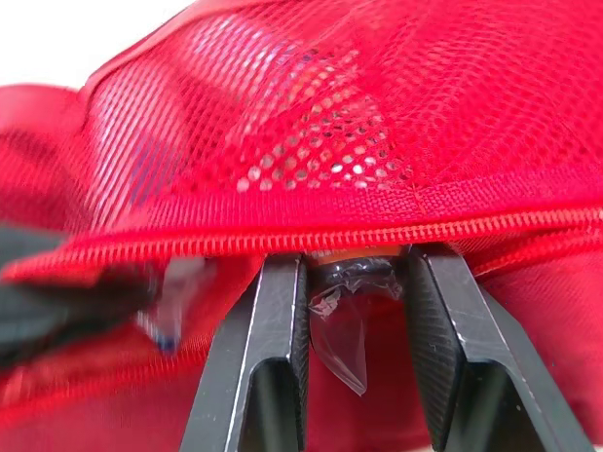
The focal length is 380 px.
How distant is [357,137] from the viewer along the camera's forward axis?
3.73 inches

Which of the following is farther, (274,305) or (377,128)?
(377,128)

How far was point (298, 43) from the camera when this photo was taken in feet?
0.392

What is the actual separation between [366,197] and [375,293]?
0.022 m

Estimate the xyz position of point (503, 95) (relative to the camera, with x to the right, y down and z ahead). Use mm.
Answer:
(52, -34, 97)

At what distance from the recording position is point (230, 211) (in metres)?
0.078

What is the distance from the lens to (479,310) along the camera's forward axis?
64 millimetres

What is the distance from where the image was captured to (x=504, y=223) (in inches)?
2.96

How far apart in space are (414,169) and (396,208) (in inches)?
0.55

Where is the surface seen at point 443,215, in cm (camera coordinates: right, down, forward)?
(2.9, -0.2, 7.6)

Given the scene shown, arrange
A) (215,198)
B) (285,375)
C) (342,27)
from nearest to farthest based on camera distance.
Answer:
1. (285,375)
2. (215,198)
3. (342,27)

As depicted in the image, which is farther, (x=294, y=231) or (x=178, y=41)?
(x=178, y=41)

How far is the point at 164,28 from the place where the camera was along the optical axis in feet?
0.486

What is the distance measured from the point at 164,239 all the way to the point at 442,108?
75 millimetres

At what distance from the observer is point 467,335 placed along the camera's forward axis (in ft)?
0.200

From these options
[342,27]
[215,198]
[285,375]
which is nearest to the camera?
[285,375]

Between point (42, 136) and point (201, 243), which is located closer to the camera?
point (201, 243)

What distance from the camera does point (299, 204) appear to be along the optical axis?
3.20 inches

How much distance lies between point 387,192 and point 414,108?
0.030 m

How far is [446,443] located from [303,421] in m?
0.026

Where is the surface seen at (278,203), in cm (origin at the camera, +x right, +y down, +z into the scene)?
(-0.5, -0.5, 8.1)

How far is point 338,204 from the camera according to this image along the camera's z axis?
0.265 feet
